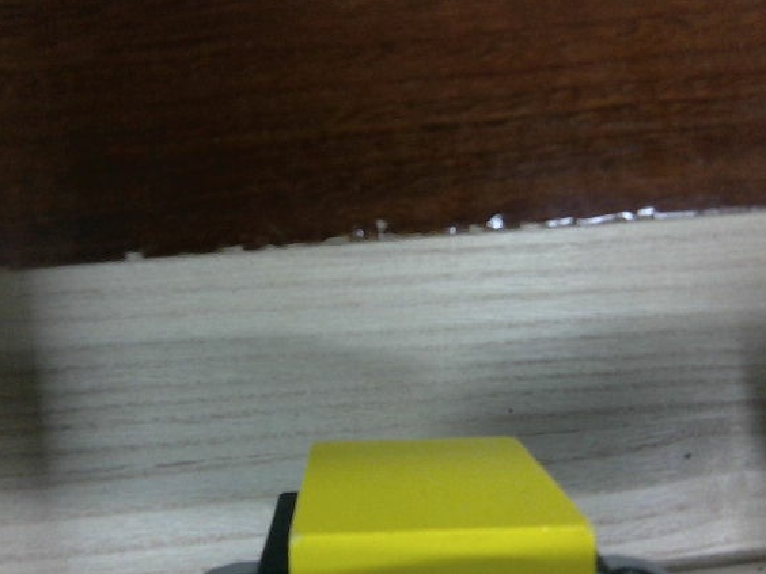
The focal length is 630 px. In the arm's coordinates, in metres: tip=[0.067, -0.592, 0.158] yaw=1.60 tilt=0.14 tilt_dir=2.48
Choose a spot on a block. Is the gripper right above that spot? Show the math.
Block: pixel (438, 527)
Spot straight below the gripper: (392, 472)
Error right in the picture ≈ -0.004 m
Error up in the picture ≈ 0.018 m, ignoring height (the point only appears below the landing spot because of the viewpoint)
Picture right, in the arm's axes = (cos(yaw), sin(yaw)) = (cos(1.60), sin(1.60)) = (-0.029, 1.000)
Picture up, in the arm's axes = (-sin(yaw), cos(yaw)) = (-1.000, -0.029)
Move = error right * picture right + error up * picture up = -0.004 * (-0.029, 1.000) + 0.018 * (-1.000, -0.029) = (-0.018, -0.005) m
New position = tip + move = (0.067, -0.592) + (-0.018, -0.005) = (0.049, -0.597) m
Distance to move = sqrt((-0.018)^2 + (-0.005)^2) = 0.019 m
Lined up (within 0.02 m)? 0.019 < 0.02, so yes
